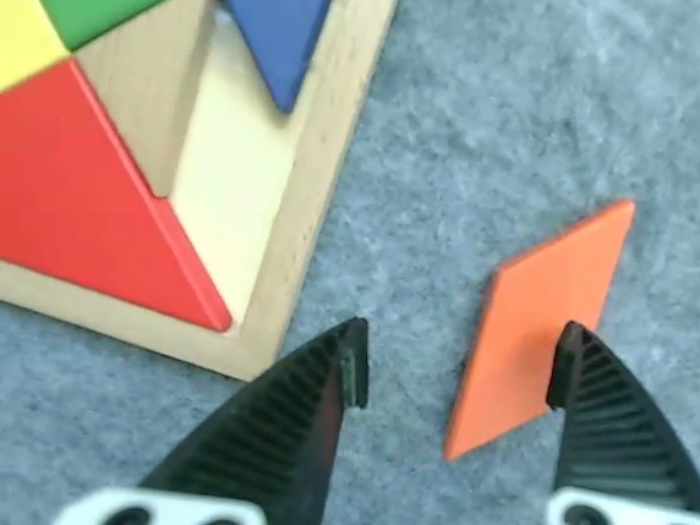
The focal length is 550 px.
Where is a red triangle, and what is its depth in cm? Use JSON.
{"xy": [86, 224], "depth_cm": 12.6}
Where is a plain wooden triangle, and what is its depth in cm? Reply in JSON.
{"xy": [142, 66], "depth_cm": 12.1}
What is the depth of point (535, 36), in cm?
12.5
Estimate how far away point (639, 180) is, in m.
0.129
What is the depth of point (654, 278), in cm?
13.3
